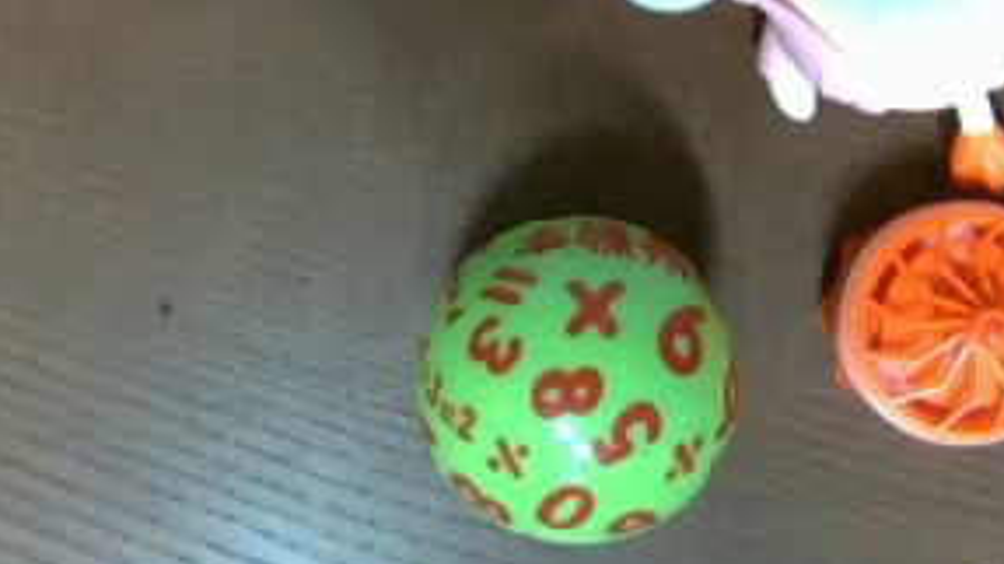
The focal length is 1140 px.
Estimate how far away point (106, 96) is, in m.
0.278
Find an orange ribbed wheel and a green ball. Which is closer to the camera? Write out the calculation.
Orange ribbed wheel: at (960, 299), depth ≈ 23.7 cm
Green ball: at (578, 369), depth ≈ 20.6 cm
Comparison: 20.6 < 23.7
Closer: green ball
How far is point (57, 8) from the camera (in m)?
0.278
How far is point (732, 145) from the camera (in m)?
0.265
